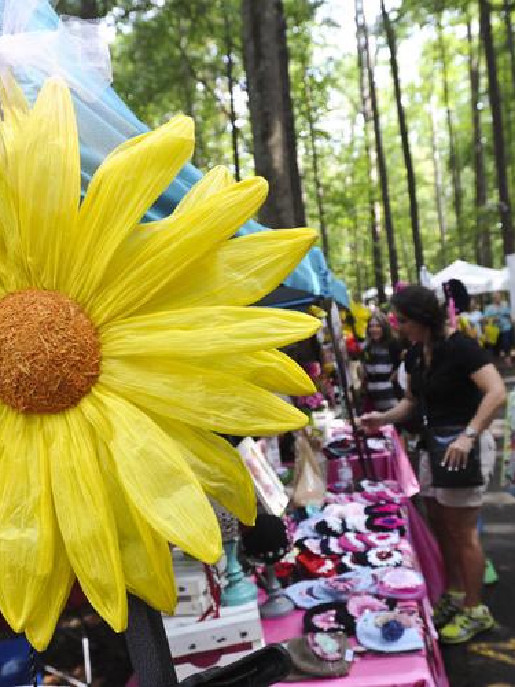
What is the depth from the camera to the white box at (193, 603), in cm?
192.9
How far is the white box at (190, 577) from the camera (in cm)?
193.2
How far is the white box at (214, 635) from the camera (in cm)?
188.4
